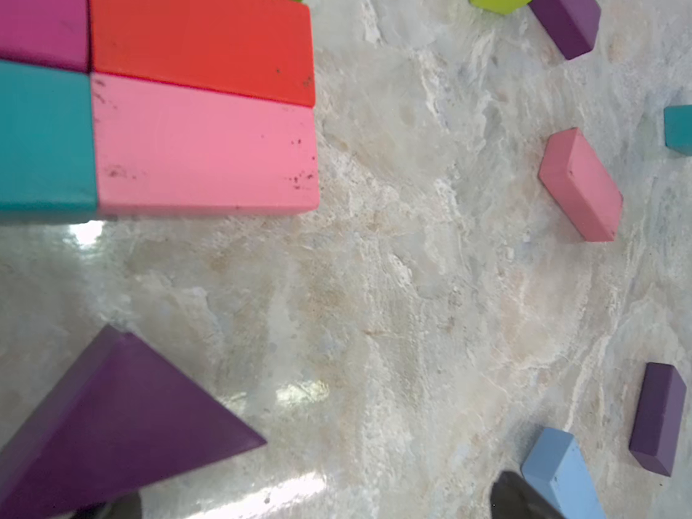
(1) distance camera the purple prism at 563,4
Solution: About 8.5 inches.
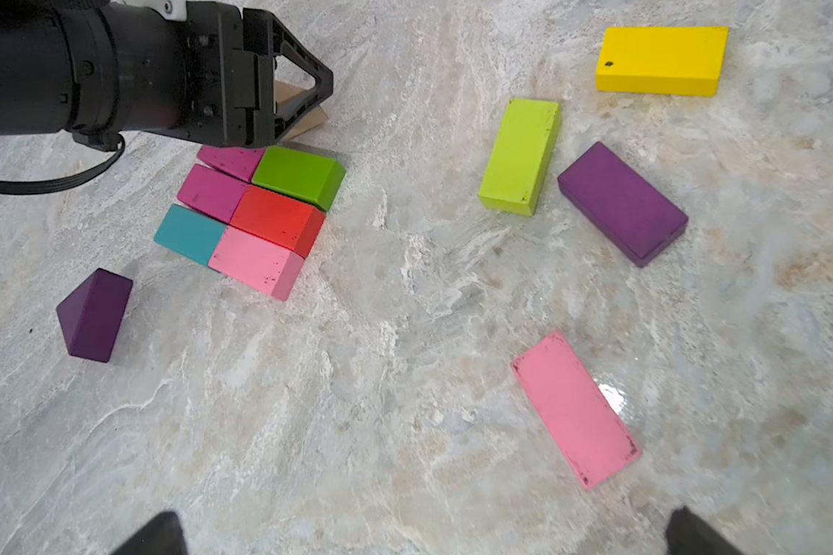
(2) distance camera the green brick at 529,128
Solution: About 10.7 inches.
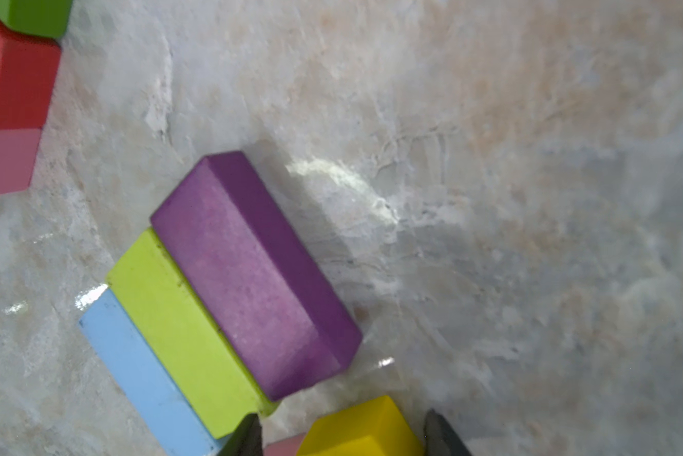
(3) distance camera the yellow block at 361,451
Solution: About 3.5 inches.
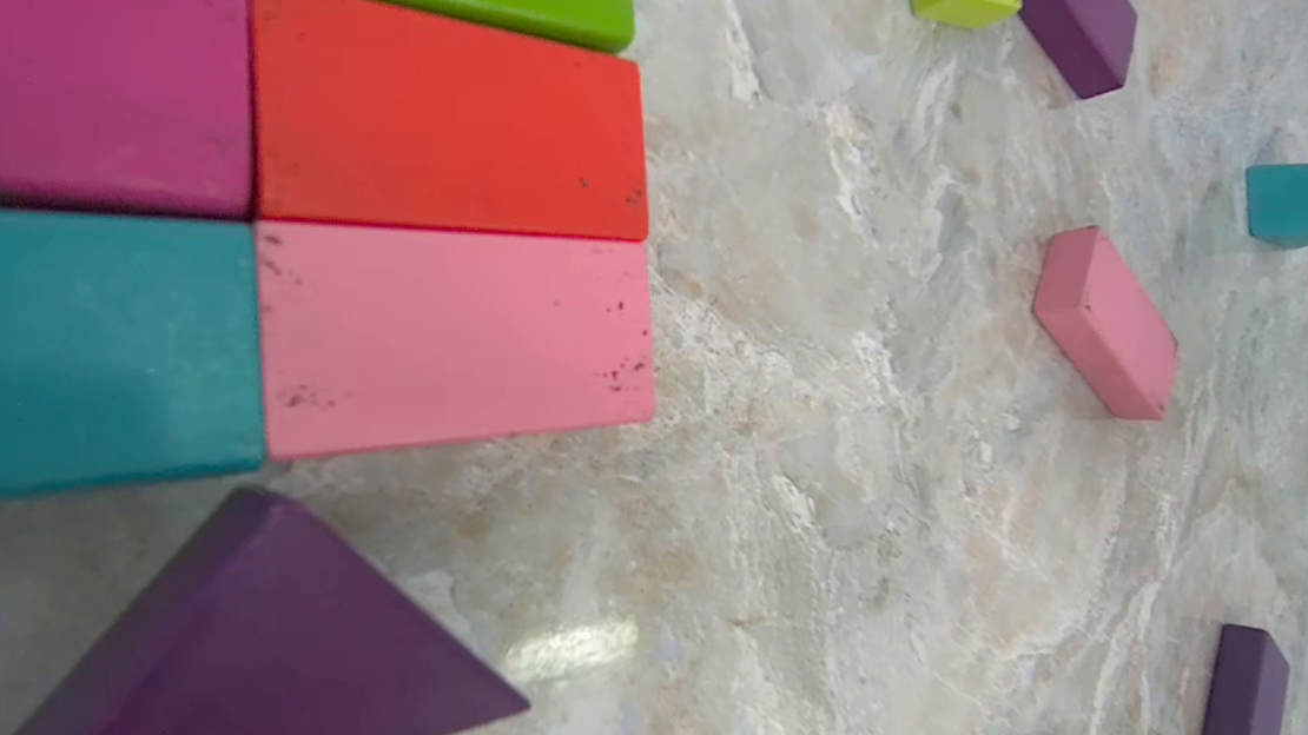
(4) distance camera the purple prism at 1077,12
Solution: About 9.3 inches.
